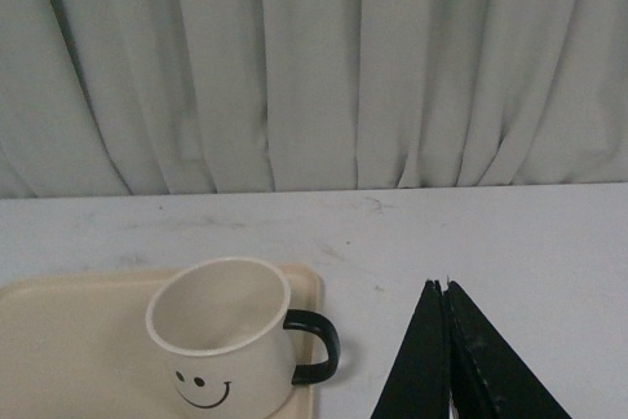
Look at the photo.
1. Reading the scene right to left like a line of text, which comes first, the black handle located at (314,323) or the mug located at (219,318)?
the black handle
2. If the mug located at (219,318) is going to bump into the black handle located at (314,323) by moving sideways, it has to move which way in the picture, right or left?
right
